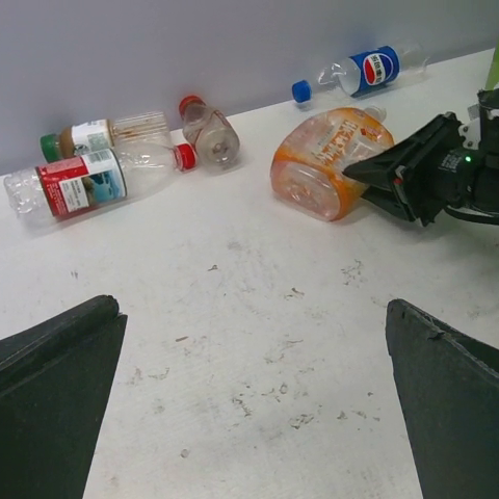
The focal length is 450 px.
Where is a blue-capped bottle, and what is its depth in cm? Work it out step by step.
Location: (365, 72)
Opposite edges: (354, 55), (365, 93)
Span in the image = √((365 - 354)² + (93 - 55)²) = 40 px
Physical span ≈ 5.8 cm
Distance from the camera = focal length × physical span / span in the image = 450 × 5.8 / 40 = 65.2 cm
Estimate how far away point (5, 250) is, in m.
0.530
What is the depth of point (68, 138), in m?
0.592
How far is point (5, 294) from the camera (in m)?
0.487
